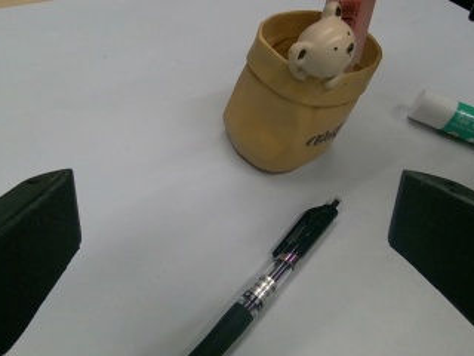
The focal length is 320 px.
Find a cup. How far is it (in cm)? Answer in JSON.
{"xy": [299, 95], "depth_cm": 16.9}
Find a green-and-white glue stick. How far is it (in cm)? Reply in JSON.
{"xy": [467, 125], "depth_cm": 24.8}
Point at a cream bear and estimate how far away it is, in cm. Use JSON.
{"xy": [323, 46], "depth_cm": 14.2}
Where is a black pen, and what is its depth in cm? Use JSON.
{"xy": [270, 279], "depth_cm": 16.4}
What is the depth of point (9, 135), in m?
0.212
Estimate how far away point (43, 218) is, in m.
0.073
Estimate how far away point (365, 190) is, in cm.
22.1
